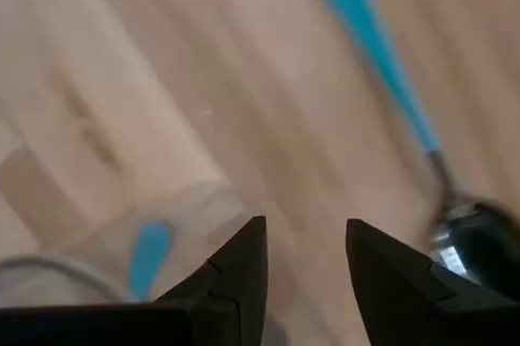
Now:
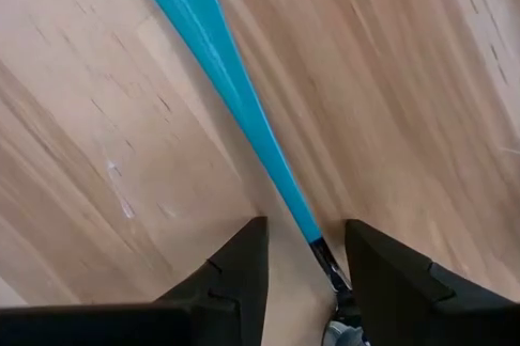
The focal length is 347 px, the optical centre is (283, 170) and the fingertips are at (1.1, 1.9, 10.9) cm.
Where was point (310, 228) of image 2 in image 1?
[429, 139]
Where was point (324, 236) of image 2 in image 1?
[438, 147]
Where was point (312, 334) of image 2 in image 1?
[424, 233]
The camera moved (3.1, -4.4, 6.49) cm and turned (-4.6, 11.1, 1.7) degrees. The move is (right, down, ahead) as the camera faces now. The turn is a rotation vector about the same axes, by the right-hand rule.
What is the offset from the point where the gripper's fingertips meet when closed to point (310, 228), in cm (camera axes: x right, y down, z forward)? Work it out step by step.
Match in image 1: (429, 139)
Lens distortion: small
Corrected for the turn = (429, 139) rotated by (4.6, -11.1, -1.7) degrees = (355, 110)
Shift in y = 110 - 228 = -118 px
Pixels from centre = 110 - 170 = -60 px
Depth = (focal length * move down - pixels from centre * move ahead) / shift = (347 * (-4.4) - (-60) * 6.49) / (-118) = (-1526.8 - (-389.4)) / (-118) = -1137.4 / (-118) = 9.6 cm
Right of the camera = (x - centre x) * depth / focal length = (310 - 283) * 9.6 / 347 = 0.7 cm
Down from the camera = (y - centre y) * depth / focal length = (228 - 170) * 9.6 / 347 = 1.6 cm
Offset = (right, down, depth) - fingertips = (0.7, 1.6, 9.6) - (1.1, 1.9, 10.9) = (-0.4, -0.3, -1.3) cm
Would the fingertips close on that exact spot? yes
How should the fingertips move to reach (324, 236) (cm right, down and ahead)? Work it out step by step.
Match in image 1: (438, 147)
Lens distortion: small
Corrected for the turn = (438, 147) rotated by (4.6, -11.1, -1.7) degrees = (363, 118)
Shift in y = 118 - 236 = -118 px
Pixels from centre = 118 - 170 = -52 px
Depth = (focal length * move down - pixels from centre * move ahead) / shift = (347 * (-4.4) - (-52) * 6.49) / (-118) = (-1526.8 - (-337.48)) / (-118) = -1189.32 / (-118) = 10.1 cm
Right of the camera = (x - centre x) * depth / focal length = (324 - 283) * 10.1 / 347 = 1.2 cm
Down from the camera = (y - centre y) * depth / focal length = (236 - 170) * 10.1 / 347 = 1.9 cm
Offset = (right, down, depth) - fingertips = (1.2, 1.9, 10.1) - (1.1, 1.9, 10.9) = (0.1, 0.0, -0.8) cm
Would the fingertips close on that exact spot? yes
